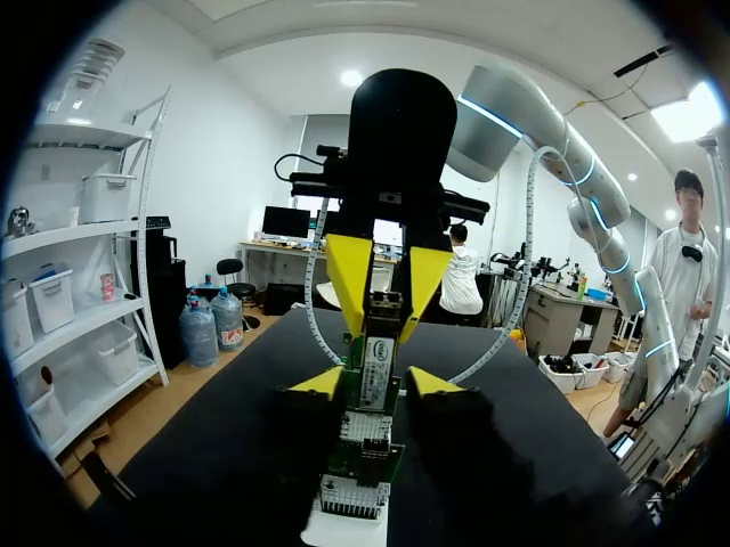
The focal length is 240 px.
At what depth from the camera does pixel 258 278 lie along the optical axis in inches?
117.22

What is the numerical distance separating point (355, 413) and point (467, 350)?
1.475 ft

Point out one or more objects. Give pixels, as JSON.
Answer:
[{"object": "optical module", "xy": [378, 364]}]

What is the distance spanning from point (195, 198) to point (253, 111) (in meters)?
1.295

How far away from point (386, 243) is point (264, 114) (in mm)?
2254

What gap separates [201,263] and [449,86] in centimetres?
292.1

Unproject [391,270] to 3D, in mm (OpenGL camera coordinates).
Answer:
(147, 76, -2258)

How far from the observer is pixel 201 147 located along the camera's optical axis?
1.442m

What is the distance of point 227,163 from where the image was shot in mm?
1876

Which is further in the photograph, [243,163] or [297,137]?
[297,137]

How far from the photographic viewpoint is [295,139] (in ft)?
9.477

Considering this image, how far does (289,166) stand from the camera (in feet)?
9.706

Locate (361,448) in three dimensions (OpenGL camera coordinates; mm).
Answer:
(-9, -103, -119)

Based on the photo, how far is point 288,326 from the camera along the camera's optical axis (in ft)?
1.919

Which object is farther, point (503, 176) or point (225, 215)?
point (503, 176)

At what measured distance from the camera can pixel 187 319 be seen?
1.192 meters

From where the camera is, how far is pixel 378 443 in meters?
0.116

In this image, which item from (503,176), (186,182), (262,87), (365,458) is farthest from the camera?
(503,176)
